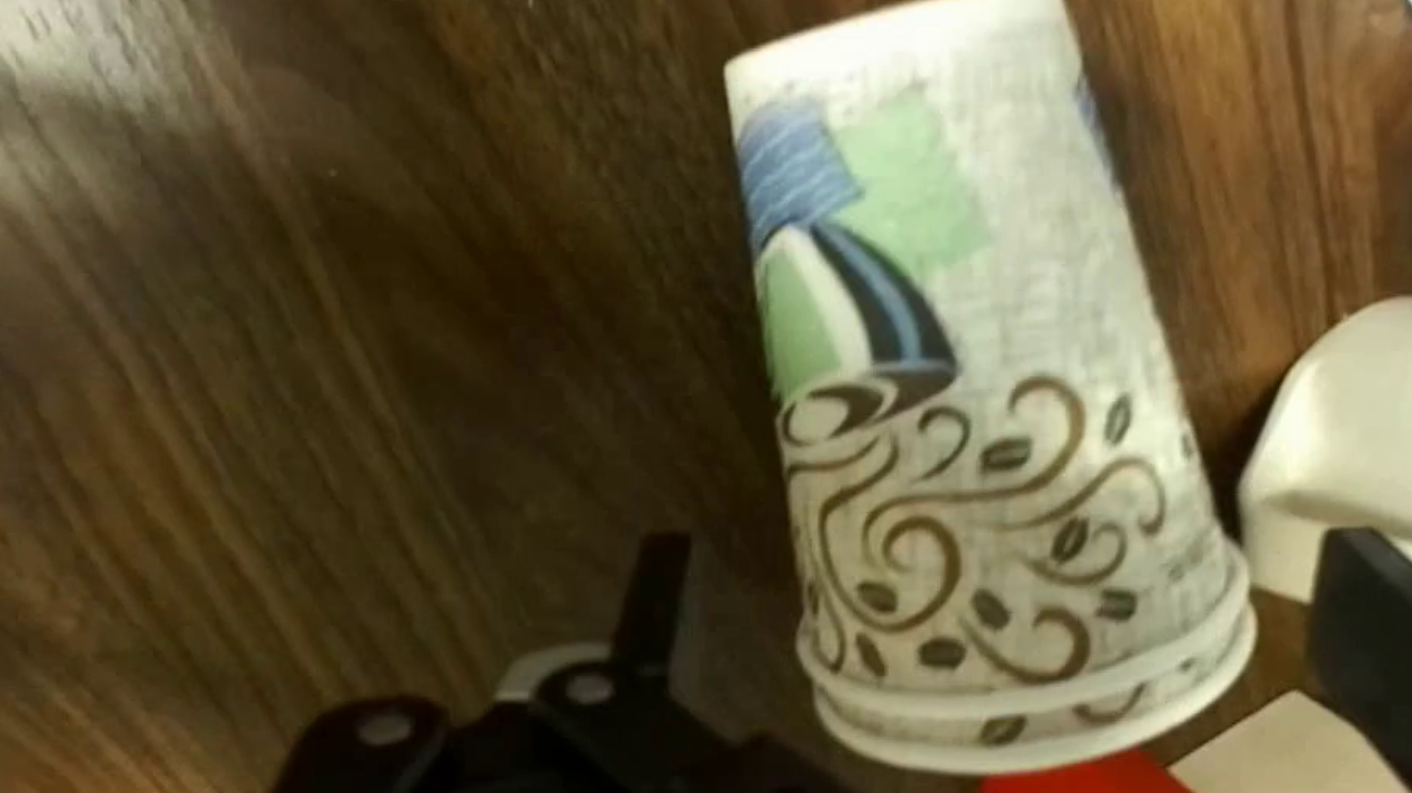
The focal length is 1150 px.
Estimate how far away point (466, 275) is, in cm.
21.9
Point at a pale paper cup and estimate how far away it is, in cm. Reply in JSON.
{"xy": [1022, 575], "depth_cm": 17.3}
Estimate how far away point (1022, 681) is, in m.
0.173
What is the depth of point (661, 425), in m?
0.242
